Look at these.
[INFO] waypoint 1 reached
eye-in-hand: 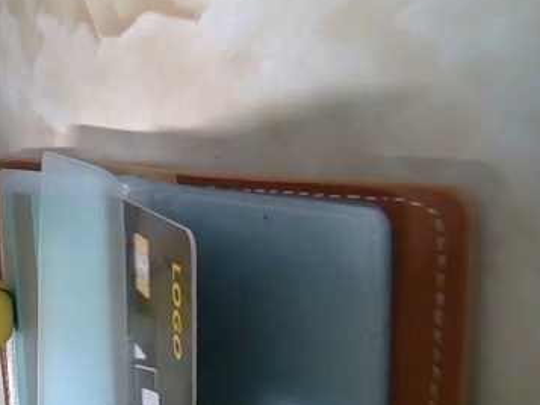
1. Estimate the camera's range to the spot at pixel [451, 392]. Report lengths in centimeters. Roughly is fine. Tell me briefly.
I'd say 9 cm.
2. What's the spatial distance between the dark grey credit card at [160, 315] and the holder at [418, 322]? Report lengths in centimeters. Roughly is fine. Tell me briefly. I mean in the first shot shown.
Around 5 cm, point to point.
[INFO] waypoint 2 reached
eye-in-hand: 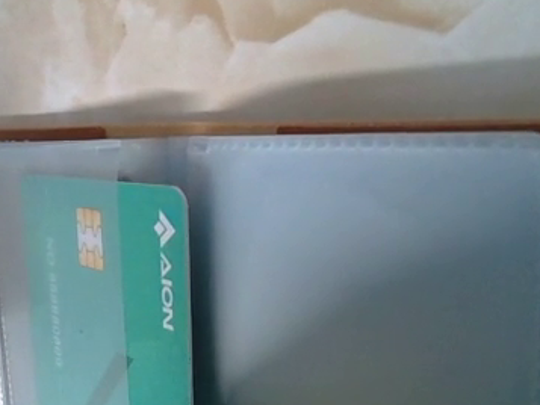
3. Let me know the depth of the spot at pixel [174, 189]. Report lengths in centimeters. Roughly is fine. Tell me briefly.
Roughly 9 cm.
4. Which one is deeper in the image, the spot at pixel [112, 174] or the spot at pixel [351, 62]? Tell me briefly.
It's the spot at pixel [112, 174].
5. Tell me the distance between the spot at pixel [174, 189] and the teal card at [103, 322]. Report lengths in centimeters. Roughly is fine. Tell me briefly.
~3 cm
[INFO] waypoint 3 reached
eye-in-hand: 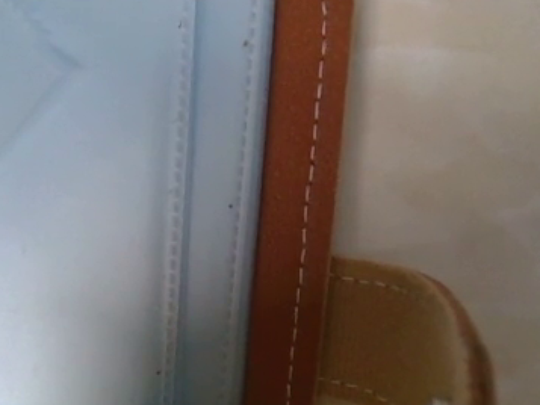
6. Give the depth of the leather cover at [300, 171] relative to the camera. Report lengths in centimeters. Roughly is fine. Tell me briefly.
About 9 cm from the camera.
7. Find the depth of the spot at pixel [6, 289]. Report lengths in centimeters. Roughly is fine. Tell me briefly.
About 9 cm.
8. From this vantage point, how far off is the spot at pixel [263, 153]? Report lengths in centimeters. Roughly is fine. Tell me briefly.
Roughly 9 cm.
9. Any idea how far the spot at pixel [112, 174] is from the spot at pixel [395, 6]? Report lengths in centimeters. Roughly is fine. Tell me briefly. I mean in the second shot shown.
approx 6 cm
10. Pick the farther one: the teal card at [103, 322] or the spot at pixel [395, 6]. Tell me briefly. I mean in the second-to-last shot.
I'd go with the teal card at [103, 322].
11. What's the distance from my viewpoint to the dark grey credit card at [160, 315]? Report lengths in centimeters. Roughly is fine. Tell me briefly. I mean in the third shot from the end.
About 12 cm.
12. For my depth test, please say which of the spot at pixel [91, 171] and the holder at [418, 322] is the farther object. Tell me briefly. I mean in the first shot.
Looks like the spot at pixel [91, 171].
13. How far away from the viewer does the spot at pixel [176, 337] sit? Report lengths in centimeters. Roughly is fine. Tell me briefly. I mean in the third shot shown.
Looks like 9 cm.
